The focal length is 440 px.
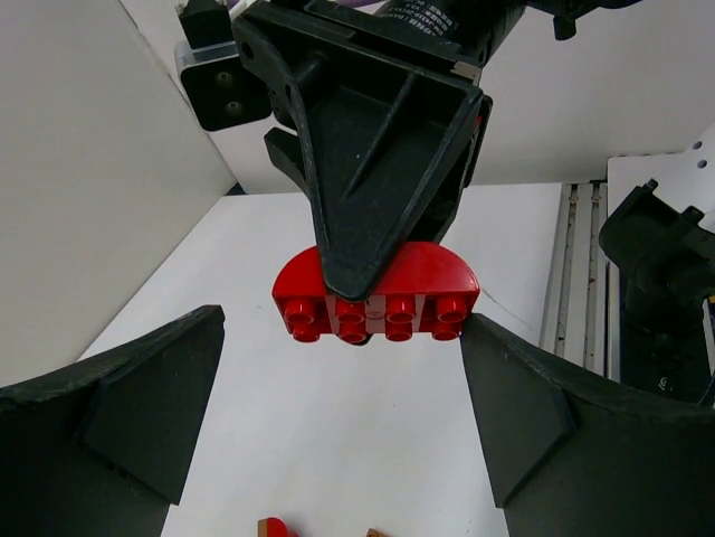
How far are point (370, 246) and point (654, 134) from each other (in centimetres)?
64.8

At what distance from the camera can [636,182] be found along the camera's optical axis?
0.590m

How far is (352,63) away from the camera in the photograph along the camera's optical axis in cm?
15.5

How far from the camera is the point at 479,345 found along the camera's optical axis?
129 mm

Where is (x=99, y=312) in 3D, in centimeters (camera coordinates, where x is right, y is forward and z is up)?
(-44.7, 75.6, -6.9)

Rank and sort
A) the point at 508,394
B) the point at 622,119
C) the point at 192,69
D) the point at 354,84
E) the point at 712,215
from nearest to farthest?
1. the point at 508,394
2. the point at 354,84
3. the point at 192,69
4. the point at 712,215
5. the point at 622,119

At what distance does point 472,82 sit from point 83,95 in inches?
30.09

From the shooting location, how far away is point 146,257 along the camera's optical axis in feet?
2.718

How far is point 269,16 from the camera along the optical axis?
0.534 feet

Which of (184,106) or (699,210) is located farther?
(184,106)

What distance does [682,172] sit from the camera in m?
0.340

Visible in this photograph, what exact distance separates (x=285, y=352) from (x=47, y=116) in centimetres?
51.3

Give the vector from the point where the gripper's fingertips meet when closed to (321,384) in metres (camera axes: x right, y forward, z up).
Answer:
(-0.038, 0.380, -0.118)

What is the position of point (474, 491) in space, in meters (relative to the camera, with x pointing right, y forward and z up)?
(0.105, 0.392, -0.197)

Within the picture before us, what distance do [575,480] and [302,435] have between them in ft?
1.485

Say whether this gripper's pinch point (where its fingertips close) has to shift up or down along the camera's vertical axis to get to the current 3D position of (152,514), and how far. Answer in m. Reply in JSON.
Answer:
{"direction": "down", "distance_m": 0.040}

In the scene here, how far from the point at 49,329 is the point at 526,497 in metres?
0.791

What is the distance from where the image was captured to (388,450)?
44.4cm

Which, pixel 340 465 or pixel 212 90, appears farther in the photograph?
pixel 340 465

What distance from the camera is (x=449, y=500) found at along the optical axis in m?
0.393

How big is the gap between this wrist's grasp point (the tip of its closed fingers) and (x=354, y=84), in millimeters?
87

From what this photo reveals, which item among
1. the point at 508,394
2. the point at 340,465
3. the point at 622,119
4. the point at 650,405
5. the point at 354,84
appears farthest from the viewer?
the point at 622,119

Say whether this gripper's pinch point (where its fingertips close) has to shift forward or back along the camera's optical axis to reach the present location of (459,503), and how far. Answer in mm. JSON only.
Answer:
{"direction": "forward", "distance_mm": 239}

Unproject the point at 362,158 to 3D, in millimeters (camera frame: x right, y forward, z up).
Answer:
(2, 147, 38)

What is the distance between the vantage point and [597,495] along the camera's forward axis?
0.217 feet

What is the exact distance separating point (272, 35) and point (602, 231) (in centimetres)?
35.1

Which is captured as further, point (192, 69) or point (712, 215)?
point (712, 215)
